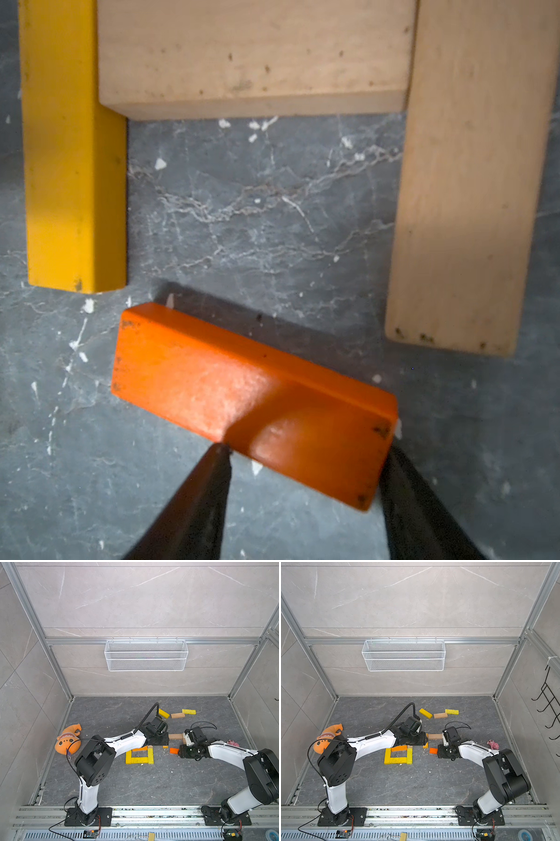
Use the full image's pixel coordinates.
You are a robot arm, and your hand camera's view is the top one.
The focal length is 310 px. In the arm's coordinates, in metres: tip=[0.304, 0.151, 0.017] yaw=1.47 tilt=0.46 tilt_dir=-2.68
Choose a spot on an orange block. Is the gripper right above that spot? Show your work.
Orange block: at (245, 387)
Going straight down, the gripper lands at: (310, 459)
Gap right in the image ~ -0.017 m
Gap up in the image ~ 0.022 m
Image right, in the arm's axes = (cos(yaw), sin(yaw)) = (cos(1.47), sin(1.47)) = (0.101, 0.995)
Image up, in the arm's axes = (-sin(yaw), cos(yaw)) = (-0.995, 0.101)
Move = gap right * image right + gap up * image up = -0.017 * (0.101, 0.995) + 0.022 * (-0.995, 0.101) = (-0.024, -0.015) m
Target = tip + move = (0.304, 0.151) + (-0.024, -0.015) = (0.280, 0.136) m
Length of the move = sqrt((-0.024)**2 + (-0.015)**2) = 0.028 m
Lined up (within 0.02 m)? 0.028 >= 0.02, so no
